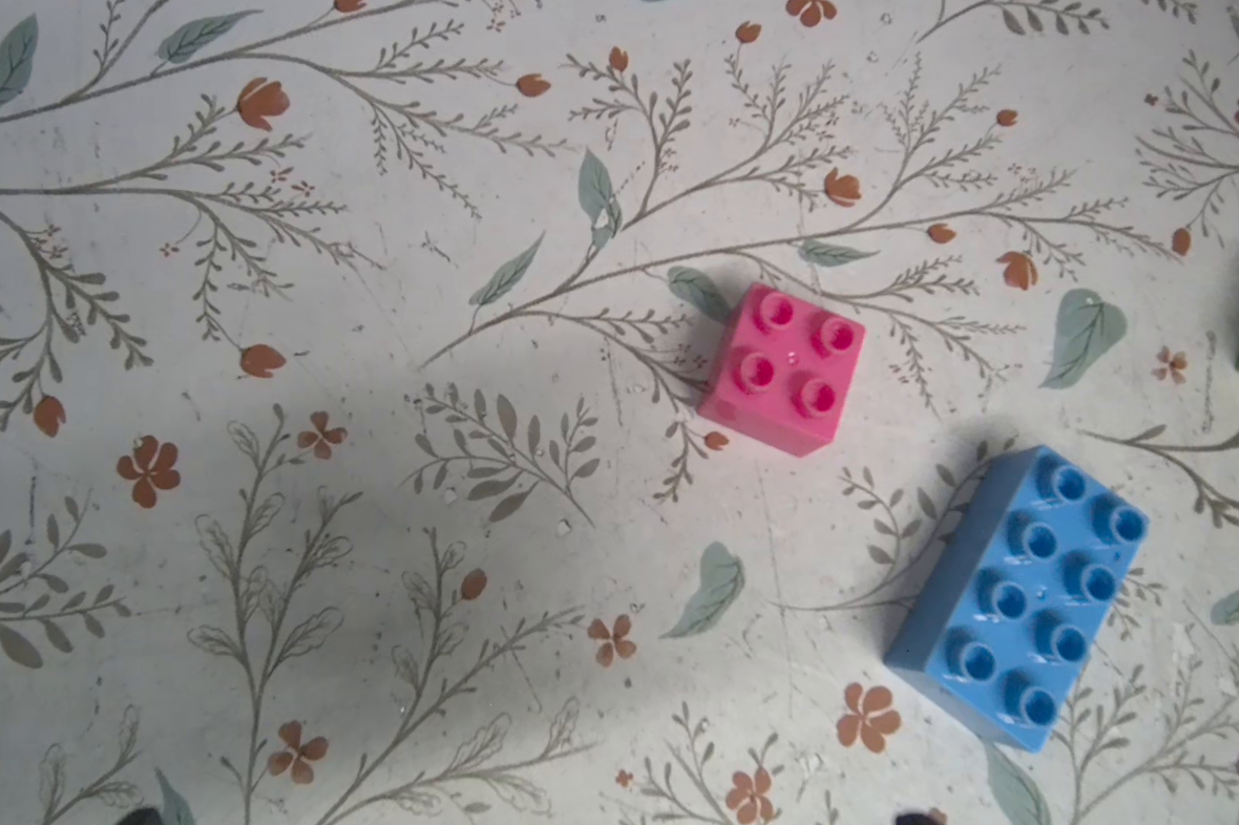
If you measured the long blue plastic brick at (1013, 605) with a tape, what would you get along its longest side, in mm? Leave out the unit.
64

